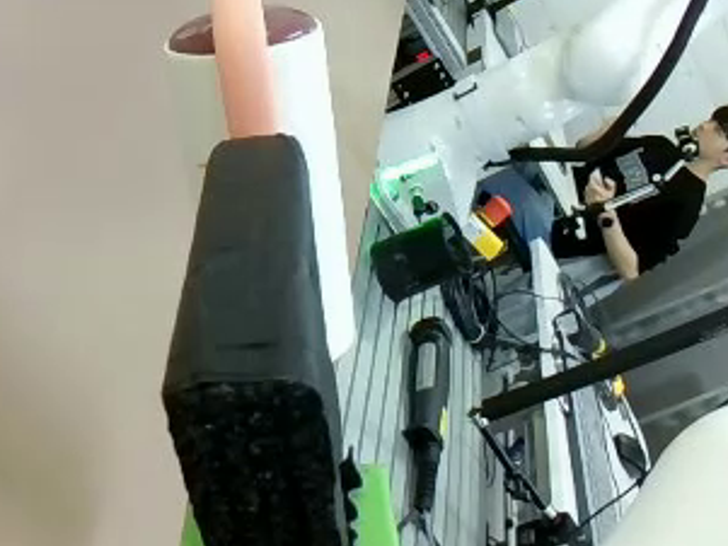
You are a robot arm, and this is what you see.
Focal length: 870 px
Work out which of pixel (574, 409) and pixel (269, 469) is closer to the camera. pixel (269, 469)
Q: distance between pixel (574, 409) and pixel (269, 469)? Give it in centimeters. 126.4 centimetres
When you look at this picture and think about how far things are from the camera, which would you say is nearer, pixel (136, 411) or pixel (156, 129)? pixel (136, 411)
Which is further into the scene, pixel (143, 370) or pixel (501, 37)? pixel (501, 37)
